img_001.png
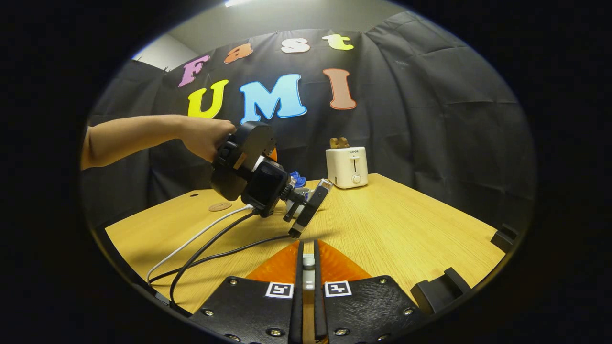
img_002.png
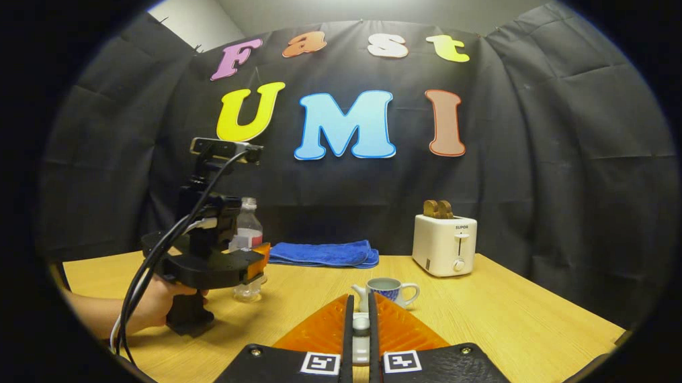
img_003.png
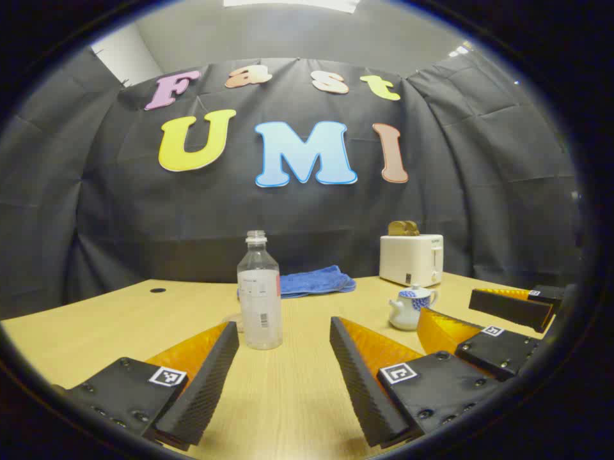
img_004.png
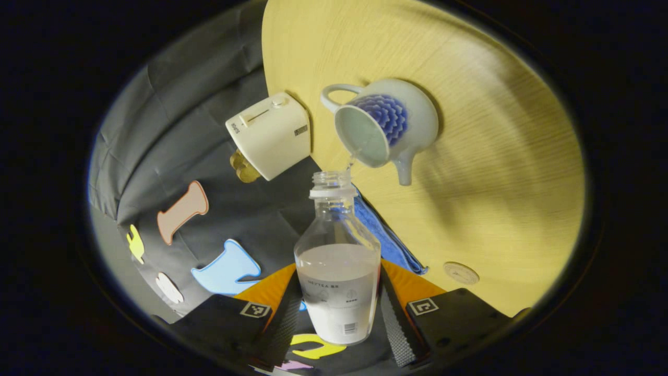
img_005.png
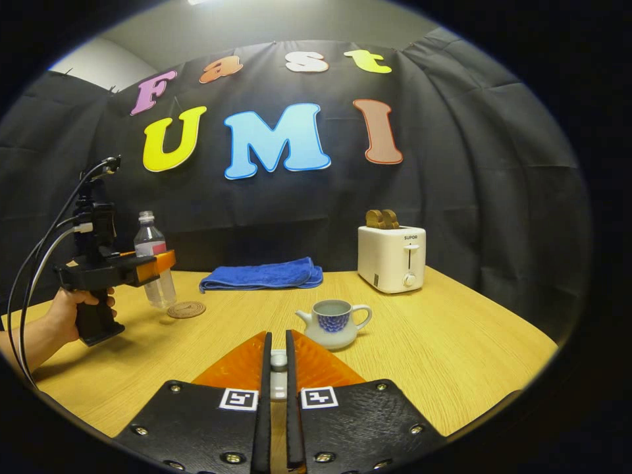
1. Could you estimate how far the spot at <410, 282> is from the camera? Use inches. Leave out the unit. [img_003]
21.9
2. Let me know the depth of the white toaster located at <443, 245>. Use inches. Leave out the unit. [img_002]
17.8
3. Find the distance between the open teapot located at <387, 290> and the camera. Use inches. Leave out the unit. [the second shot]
11.5
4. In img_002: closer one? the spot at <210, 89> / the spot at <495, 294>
spot at <495, 294>
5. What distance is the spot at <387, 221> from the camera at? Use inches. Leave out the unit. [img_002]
28.1
